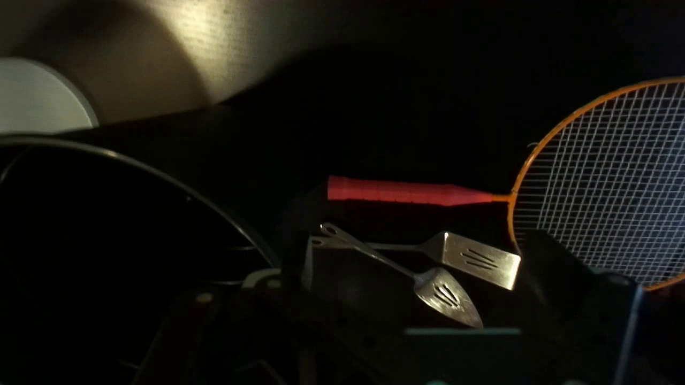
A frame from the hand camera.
Distance from camera to the racket at [503, 198]: does it exceed 300 millimetres? Answer yes or no.

Yes.

how much behind the surface at [577, 110] is the surface at [420, 237]
Report lengths in mm. Roughly is fine. Say it as you would aloud.

One hundred eleven millimetres.

Tell me the distance from the viewpoint to the surface at [198, 58]. Report lengths in mm. Roughly is fine. Say it as you would aloud.

Four hundred sixty-three millimetres.

